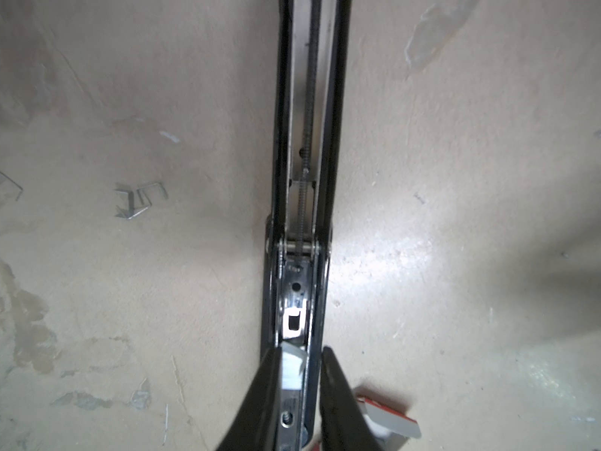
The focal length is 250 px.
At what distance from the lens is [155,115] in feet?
0.359

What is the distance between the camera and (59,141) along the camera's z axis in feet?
0.375

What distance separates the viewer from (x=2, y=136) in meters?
0.114

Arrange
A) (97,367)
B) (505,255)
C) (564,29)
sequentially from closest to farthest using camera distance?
(564,29) < (505,255) < (97,367)

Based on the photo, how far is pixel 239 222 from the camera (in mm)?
125

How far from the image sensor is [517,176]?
11.5 cm

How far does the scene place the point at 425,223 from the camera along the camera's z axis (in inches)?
4.84

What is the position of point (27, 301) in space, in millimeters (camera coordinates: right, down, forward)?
(-157, 41, 145)

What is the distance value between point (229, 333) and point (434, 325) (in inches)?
4.58

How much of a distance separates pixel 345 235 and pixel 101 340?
15.6 centimetres

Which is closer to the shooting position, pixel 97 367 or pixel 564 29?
pixel 564 29

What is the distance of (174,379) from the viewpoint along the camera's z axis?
0.161 metres

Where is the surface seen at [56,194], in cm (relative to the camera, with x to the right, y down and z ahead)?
(-12.0, -1.5, 12.3)

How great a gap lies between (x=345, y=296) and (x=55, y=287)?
161 mm

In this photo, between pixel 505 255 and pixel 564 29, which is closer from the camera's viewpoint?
pixel 564 29

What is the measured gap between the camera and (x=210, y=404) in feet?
0.549

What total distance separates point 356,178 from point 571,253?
11.4cm

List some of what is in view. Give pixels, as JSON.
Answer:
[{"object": "short pale grey strip", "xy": [293, 368]}]
